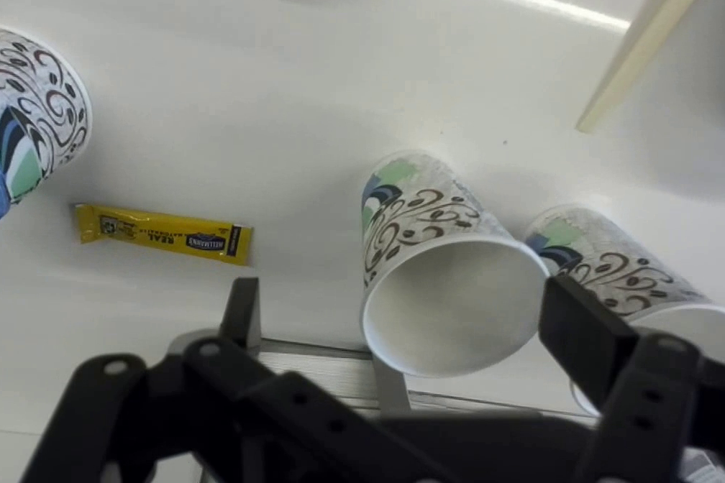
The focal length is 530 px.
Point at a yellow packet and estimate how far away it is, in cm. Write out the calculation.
Pixel: (165, 234)
Edges: (75, 221), (250, 246)
Size in pixels = sqrt((250 - 75)^2 + (246 - 221)^2) = 177 px
True size: about 11.3 cm
Distance from the camera = focal length * true size / size in pixels = 530 * 11.3 / 177 = 33.8 cm
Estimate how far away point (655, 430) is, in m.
0.078
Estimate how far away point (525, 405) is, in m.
0.468
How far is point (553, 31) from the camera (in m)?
0.286
